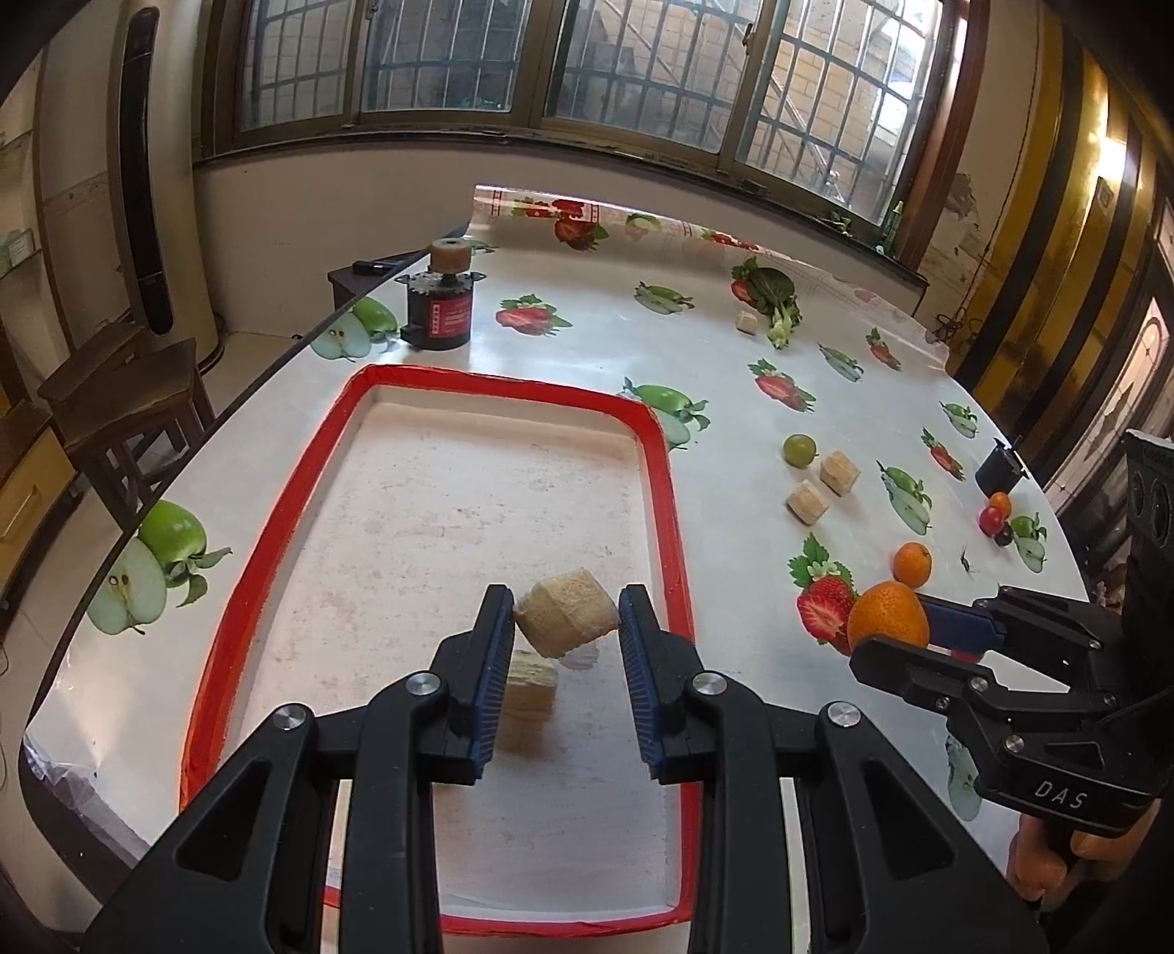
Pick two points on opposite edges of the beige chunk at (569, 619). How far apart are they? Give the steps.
Real size ≈ 2.1 cm
Endpoints: (548, 578), (582, 645)
Apparent size = sqrt((582 - 548)^2 + (645 - 578)^2) = 75 px
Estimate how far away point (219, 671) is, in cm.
13.6
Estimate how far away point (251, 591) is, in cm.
16.7
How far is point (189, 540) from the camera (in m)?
0.188
